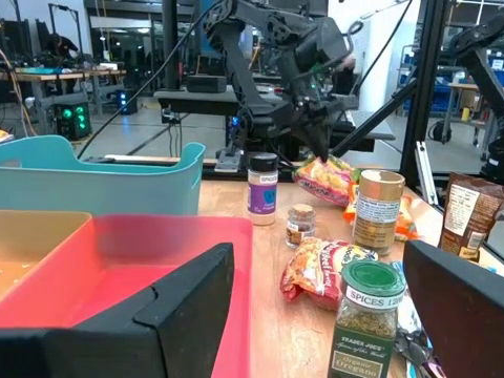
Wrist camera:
If x were measured rightward from the left edge, which of the spice jar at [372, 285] and the image centre would have the higher x, the centre or the object?

the object

Looking at a transparency of this image from the side where it reads correctly, is the teal bin at [24, 174] to the left or right?

left

